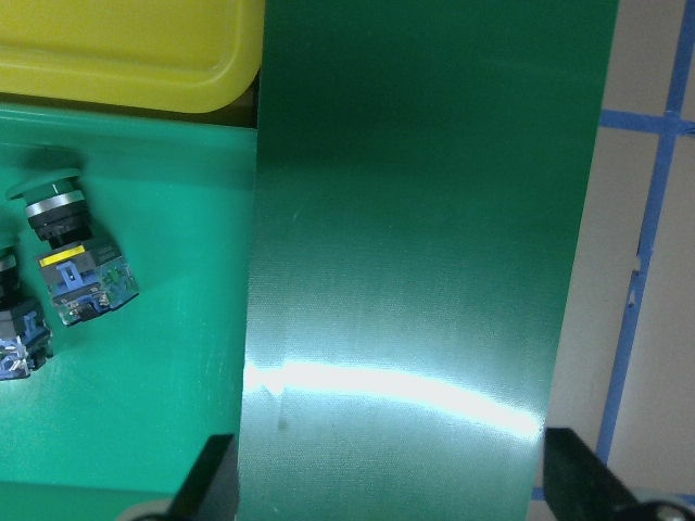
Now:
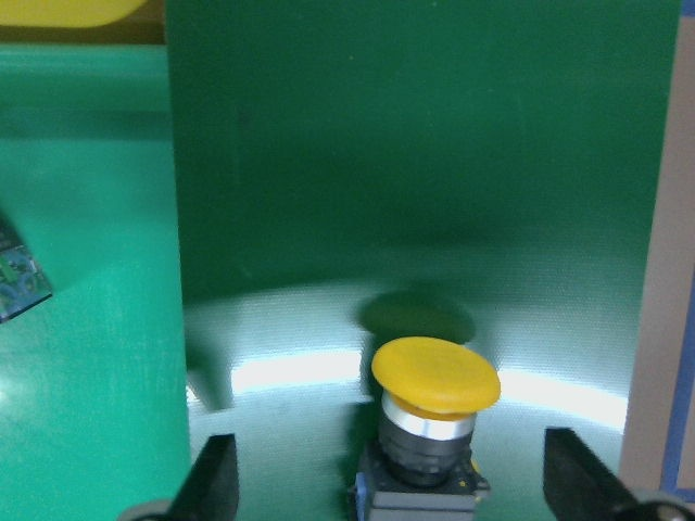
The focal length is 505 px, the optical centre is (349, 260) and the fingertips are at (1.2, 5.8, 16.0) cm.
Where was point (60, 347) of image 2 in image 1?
[139, 333]
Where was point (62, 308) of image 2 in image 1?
[144, 304]
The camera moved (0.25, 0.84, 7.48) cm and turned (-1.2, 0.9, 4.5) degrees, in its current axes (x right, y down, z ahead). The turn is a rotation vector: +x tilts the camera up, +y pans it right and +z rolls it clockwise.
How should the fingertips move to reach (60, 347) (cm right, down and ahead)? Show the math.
In image 1: (139, 333)
Lens distortion: small
With the camera's turn undone = (139, 333) rotated by (1.2, -0.9, -4.5) degrees = (136, 339)
Shift in x = 136 − 60 = 76 px
Pixels from centre = 136 − 349 = -213 px
Depth = (focal length × move right − pixels from centre × move ahead) ÷ shift = (505 × 0.25 − (-213) × 7.48) ÷ 76 = (126.25 − (-1593.24)) ÷ 76 = 1719.49 ÷ 76 = 22.6 cm
Right of the camera = (x − centre x) × depth ÷ focal length = (60 − 349) × 22.6 ÷ 505 = -12.9 cm
Down from the camera = (y − centre y) × depth ÷ focal length = (347 − 260) × 22.6 ÷ 505 = 3.9 cm
Offset = (right, down, depth) − fingertips = (-12.9, 3.9, 22.6) − (1.2, 5.8, 16.0) = (-14.1, -1.9, 6.6) cm
Between the fingers? no
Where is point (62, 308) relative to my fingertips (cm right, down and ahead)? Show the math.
In image 1: (144, 304)
Lens distortion: small
With the camera's turn undone = (144, 304) rotated by (1.2, -0.9, -4.5) degrees = (139, 310)
Shift in x = 139 − 62 = 77 px
Pixels from centre = 139 − 349 = -210 px
Depth = (focal length × move right − pixels from centre × move ahead) ÷ shift = (505 × 0.25 − (-210) × 7.48) ÷ 77 = (126.25 − (-1570.8)) ÷ 77 = 1697.05 ÷ 77 = 22.0 cm
Right of the camera = (x − centre x) × depth ÷ focal length = (62 − 349) × 22.0 ÷ 505 = -12.5 cm
Down from the camera = (y − centre y) × depth ÷ focal length = (308 − 260) × 22.0 ÷ 505 = 2.1 cm
Offset = (right, down, depth) − fingertips = (-12.5, 2.1, 22.0) − (1.2, 5.8, 16.0) = (-13.7, -3.7, 6.0) cm
Between the fingers? no
